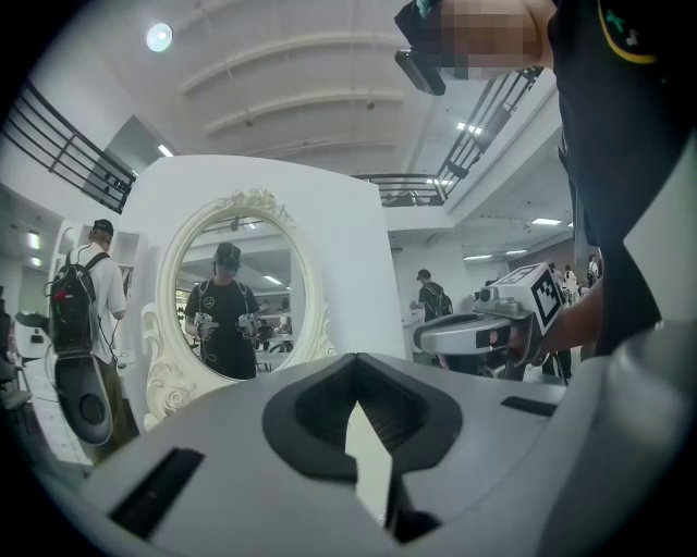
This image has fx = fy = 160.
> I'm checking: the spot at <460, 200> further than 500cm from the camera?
No
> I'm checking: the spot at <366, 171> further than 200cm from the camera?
Yes
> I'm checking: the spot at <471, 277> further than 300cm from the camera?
Yes
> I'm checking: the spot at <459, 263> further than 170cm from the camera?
Yes
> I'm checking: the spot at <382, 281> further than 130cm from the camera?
No
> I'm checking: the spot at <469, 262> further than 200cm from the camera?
Yes
